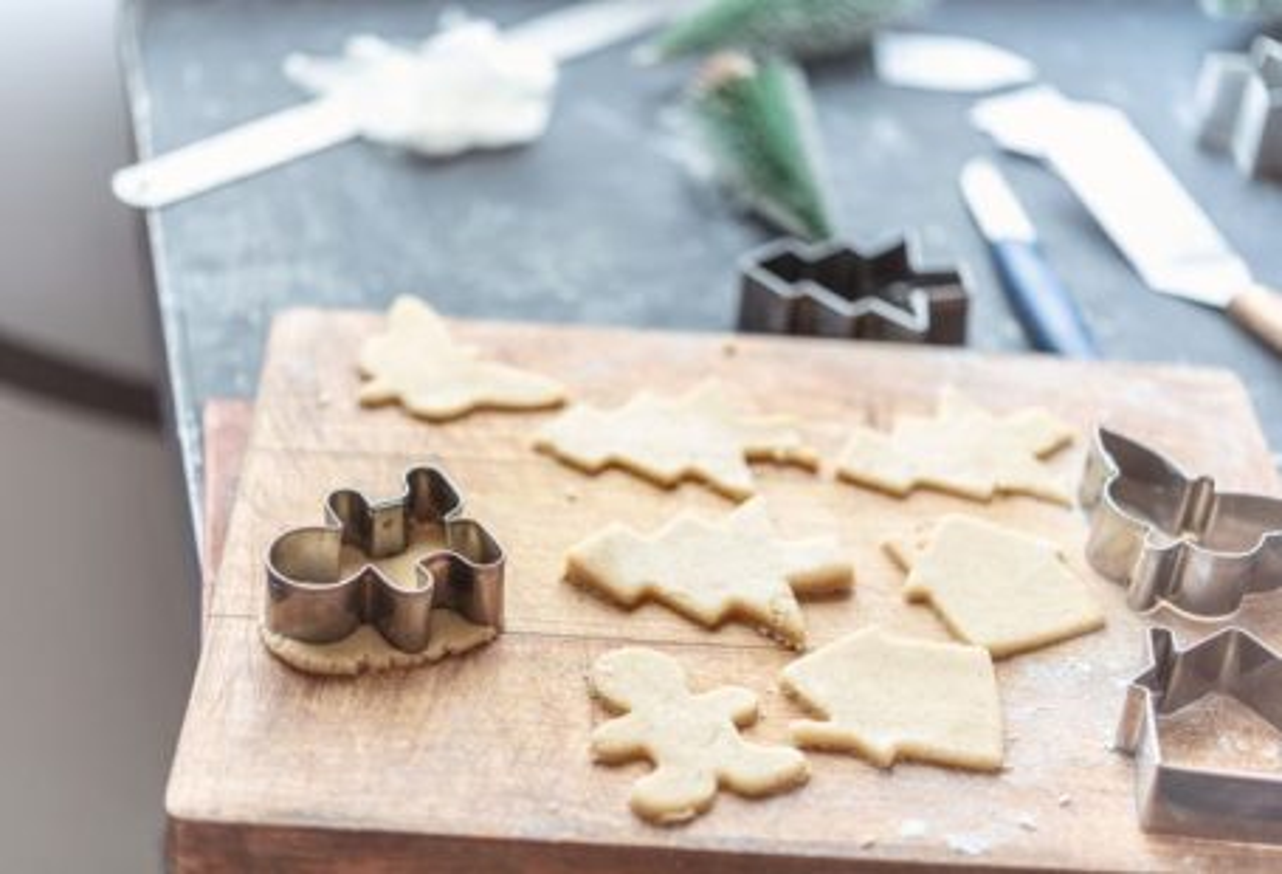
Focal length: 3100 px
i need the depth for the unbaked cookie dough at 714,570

about 903 millimeters

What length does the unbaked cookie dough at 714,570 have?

about 83 millimeters

